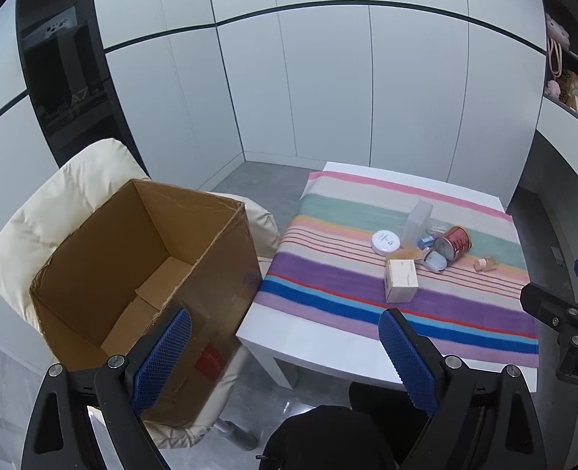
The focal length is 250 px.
Between the spot at pixel <121, 151> and the spot at pixel <223, 189>, the one lying at greater depth is the spot at pixel <223, 189>.
The spot at pixel <229, 355> and the spot at pixel <359, 332> are 21 centimetres apart.
In this photo, of the spot at pixel <195, 153> and the spot at pixel <235, 411>, the more distant one is the spot at pixel <195, 153>.
The distance of the spot at pixel <223, 189> from the spot at pixel <195, 153> is about 30 centimetres.
